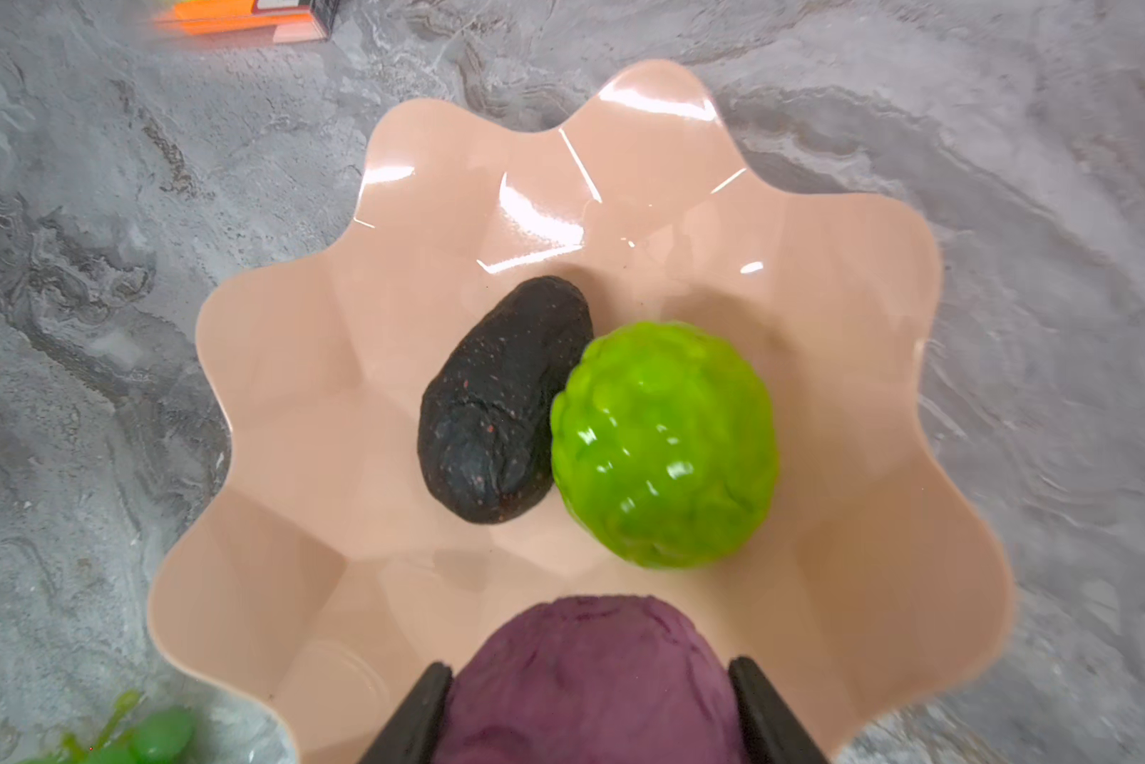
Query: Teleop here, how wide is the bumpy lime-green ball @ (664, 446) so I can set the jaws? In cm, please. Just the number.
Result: 6.7
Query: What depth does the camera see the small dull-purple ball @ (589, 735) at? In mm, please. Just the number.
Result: 68
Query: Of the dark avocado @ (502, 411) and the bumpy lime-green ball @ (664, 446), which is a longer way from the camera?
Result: dark avocado
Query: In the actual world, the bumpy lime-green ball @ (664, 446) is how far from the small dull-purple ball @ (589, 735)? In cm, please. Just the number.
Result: 7.6
